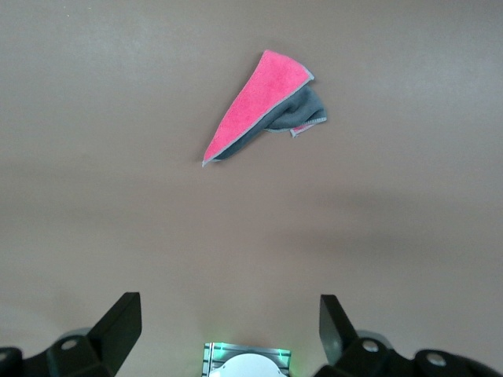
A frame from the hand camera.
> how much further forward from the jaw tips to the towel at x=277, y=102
37.0 cm
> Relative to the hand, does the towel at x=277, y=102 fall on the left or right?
right
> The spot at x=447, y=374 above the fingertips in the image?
no
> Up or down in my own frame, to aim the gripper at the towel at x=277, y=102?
up
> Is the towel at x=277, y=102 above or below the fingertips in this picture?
above
